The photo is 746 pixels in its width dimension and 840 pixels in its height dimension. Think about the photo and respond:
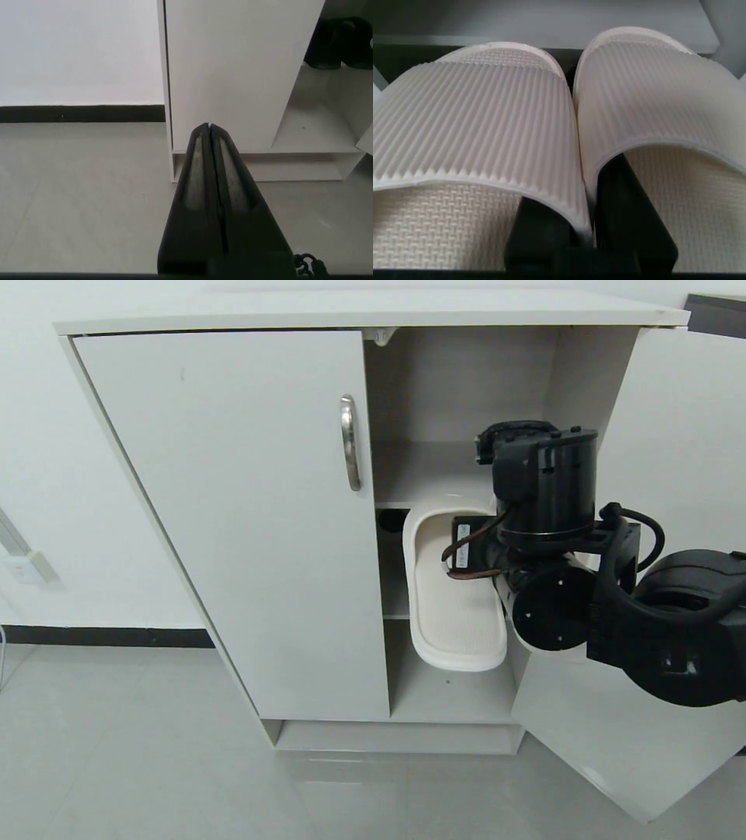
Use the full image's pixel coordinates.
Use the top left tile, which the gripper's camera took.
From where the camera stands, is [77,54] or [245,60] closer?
[245,60]

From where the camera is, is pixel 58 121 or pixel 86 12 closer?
pixel 86 12

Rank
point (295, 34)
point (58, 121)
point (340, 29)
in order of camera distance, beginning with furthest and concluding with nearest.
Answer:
point (58, 121) → point (340, 29) → point (295, 34)

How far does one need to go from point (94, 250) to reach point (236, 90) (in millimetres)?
477

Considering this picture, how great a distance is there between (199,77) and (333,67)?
0.264 m

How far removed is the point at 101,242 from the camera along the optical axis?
0.603m

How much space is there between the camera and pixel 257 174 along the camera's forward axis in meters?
0.708

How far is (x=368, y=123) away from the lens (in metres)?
0.598

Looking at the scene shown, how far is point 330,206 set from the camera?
66.8cm

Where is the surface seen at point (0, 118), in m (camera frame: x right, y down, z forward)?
(-0.617, -0.071, 0.853)

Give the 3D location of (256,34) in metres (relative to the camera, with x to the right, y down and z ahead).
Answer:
(0.111, -0.166, 0.403)

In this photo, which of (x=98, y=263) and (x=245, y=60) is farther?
(x=98, y=263)

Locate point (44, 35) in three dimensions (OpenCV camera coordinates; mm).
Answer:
(-367, -271, 668)

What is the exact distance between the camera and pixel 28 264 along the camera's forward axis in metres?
0.572

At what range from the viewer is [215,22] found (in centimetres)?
38.6

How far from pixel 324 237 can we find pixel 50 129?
861 millimetres

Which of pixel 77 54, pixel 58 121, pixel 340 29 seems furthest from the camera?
pixel 58 121

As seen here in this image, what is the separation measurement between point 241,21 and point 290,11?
2.89 inches

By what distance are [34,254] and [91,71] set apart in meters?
0.491

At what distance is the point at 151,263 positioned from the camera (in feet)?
1.862

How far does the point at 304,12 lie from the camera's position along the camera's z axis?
1.259ft

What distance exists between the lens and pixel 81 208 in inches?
26.03

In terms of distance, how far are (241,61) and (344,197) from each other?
20.00 inches
